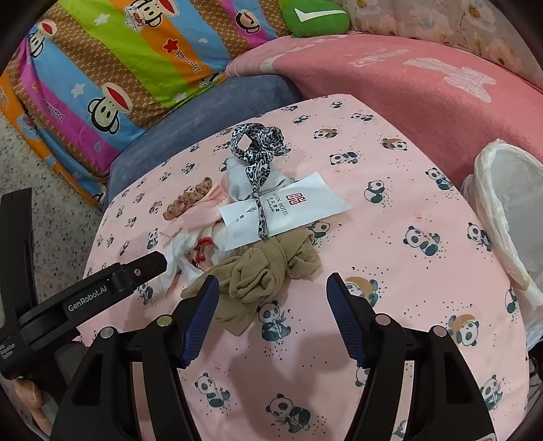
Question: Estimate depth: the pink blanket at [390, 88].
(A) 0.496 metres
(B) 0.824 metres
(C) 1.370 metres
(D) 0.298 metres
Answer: D

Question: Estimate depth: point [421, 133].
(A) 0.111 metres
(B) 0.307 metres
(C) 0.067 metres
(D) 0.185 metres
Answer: B

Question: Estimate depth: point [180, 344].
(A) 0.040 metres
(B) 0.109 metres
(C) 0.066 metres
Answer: C

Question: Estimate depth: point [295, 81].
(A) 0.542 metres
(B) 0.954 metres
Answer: A

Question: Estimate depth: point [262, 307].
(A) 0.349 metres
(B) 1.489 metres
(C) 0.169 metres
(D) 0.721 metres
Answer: C

